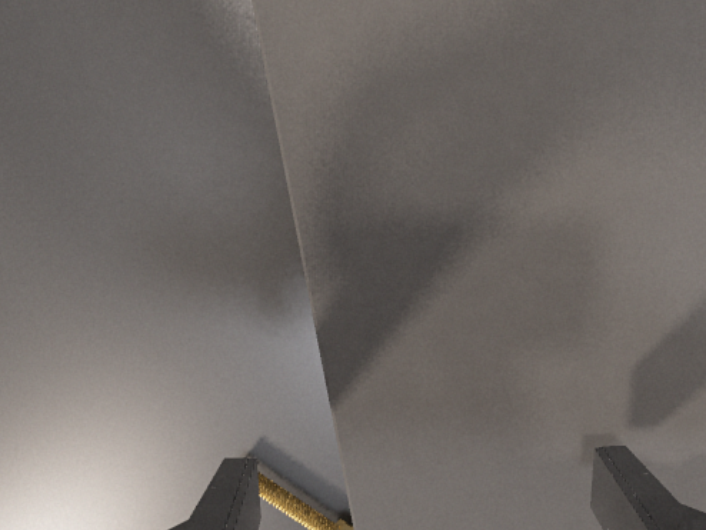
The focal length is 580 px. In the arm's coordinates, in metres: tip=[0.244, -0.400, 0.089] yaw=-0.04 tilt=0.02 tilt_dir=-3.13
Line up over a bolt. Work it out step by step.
Bolt: at (309, 517)
Where the gripper would land: (422, 453)
Gap right in the image ≈ -0.032 m
Gap up in the image ≈ -0.048 m
Image right, in the arm's axes = (cos(yaw), sin(yaw)) = (cos(-0.04), sin(-0.04)) = (0.999, -0.040)
Image up, in the arm's axes = (-sin(yaw), cos(yaw)) = (0.040, 0.999)
Move = gap right × image right + gap up × image up = -0.032 × (0.999, -0.040) + (-0.048) × (0.040, 0.999) = (-0.034, -0.047) m
New position = tip + move = (0.244, -0.400) + (-0.034, -0.047) = (0.210, -0.447) m
Distance to move = √((-0.034)² + (-0.047)²) = 0.058 m
Lined up before the move (within 0.02 m)? 0.058 ≥ 0.02, so no
